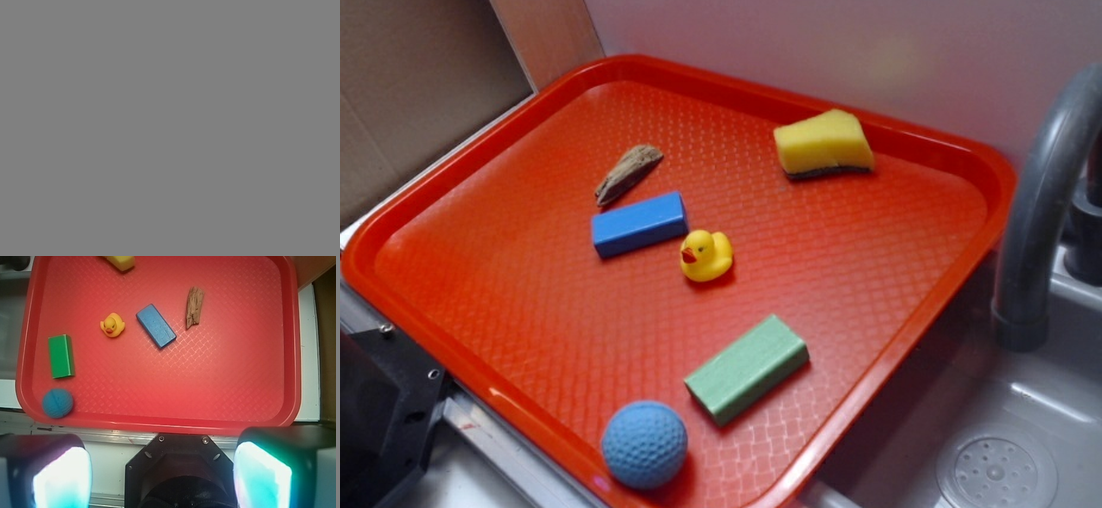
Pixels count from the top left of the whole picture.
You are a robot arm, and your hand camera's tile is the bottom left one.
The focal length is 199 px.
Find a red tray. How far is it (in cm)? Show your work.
Location: (232, 400)
Edge pixels: (23, 323), (299, 340)
Size in the image = sqrt((299 - 23)^2 + (340 - 323)^2) = 277 px
Real size ≈ 41.0 cm
Distance from the camera = focal length * real size / size in the image = 199 * 41.0 / 277 = 29.5 cm
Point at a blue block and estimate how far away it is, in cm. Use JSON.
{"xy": [155, 325], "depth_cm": 28.1}
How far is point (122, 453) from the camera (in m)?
0.283
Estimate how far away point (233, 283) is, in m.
0.298
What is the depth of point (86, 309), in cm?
29.8
